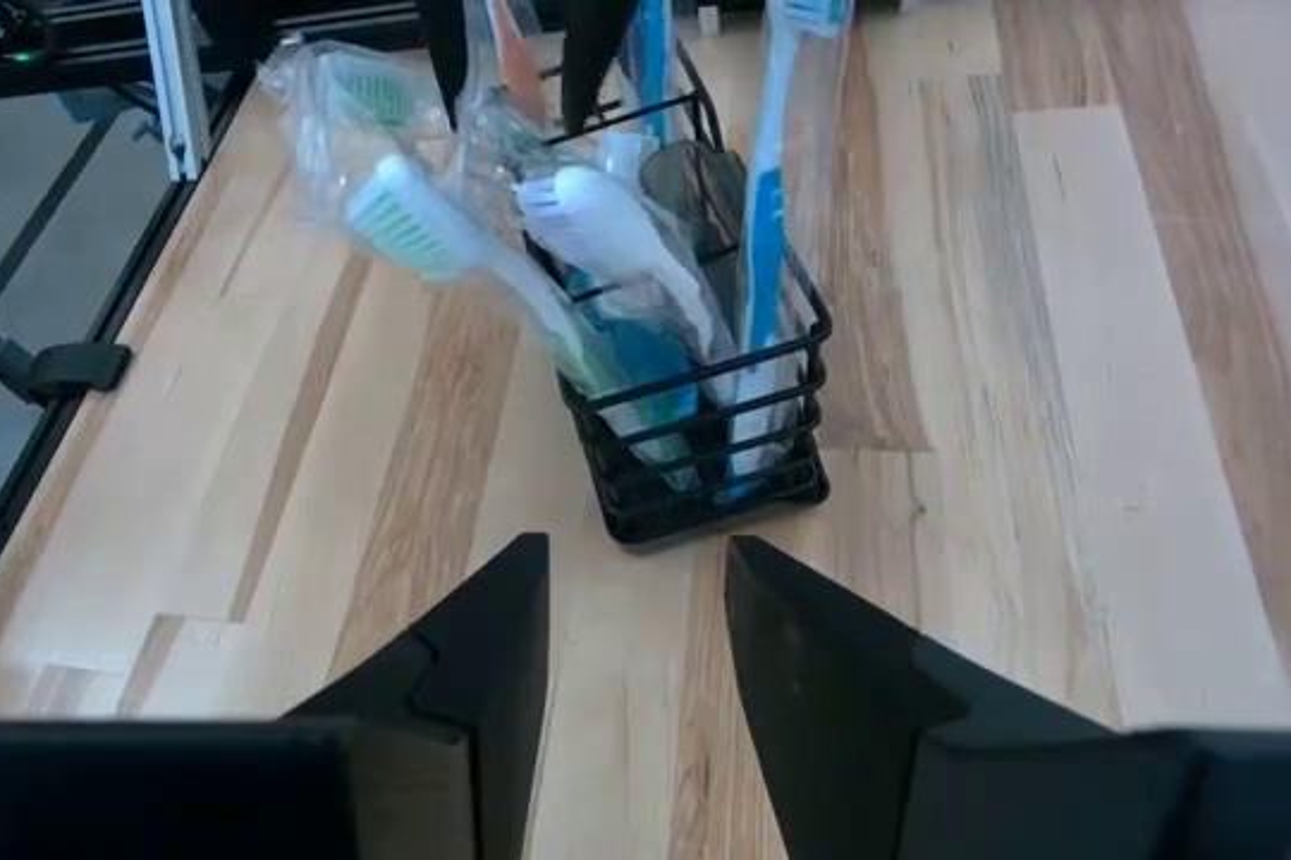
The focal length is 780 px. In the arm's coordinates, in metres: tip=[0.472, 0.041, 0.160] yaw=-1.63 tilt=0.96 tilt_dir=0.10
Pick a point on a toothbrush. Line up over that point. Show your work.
Toothbrush: pixel (763, 218)
Going straight down, the gripper lands at: (713, 774)
Error right in the image ≈ 0.031 m
Error up in the image ≈ 0.116 m
Image right, in the arm's axes = (cos(yaw), sin(yaw)) = (cos(-1.63), sin(-1.63)) = (-0.059, -0.998)
Image up, in the arm's axes = (-sin(yaw), cos(yaw)) = (0.998, -0.059)
Move = error right × image right + error up × image up = 0.031 × (-0.059, -0.998) + 0.116 × (0.998, -0.059) = (0.114, -0.038) m
New position = tip + move = (0.472, 0.041) + (0.114, -0.038) = (0.586, 0.003) m
Distance to move = √(0.114² + (-0.038)²) = 0.120 m
Lined up to begin with (within 0.02 m)? 0.120 ≥ 0.02, so no
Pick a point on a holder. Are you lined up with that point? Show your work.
Holder: pixel (651, 512)
Going straight down, the gripper lands at: (713, 774)
Error right in the image ≈ -0.013 m
Error up in the image ≈ 0.084 m
Image right, in the arm's axes = (cos(yaw), sin(yaw)) = (cos(-1.63), sin(-1.63)) = (-0.059, -0.998)
Image up, in the arm's axes = (-sin(yaw), cos(yaw)) = (0.998, -0.059)
Move = error right × image right + error up × image up = -0.013 × (-0.059, -0.998) + 0.084 × (0.998, -0.059) = (0.085, 0.008) m
New position = tip + move = (0.472, 0.041) + (0.085, 0.008) = (0.557, 0.049) m
Distance to move = √(0.085² + 0.008²) = 0.085 m
Lined up (within 0.02 m)? 0.085 ≥ 0.02, so no
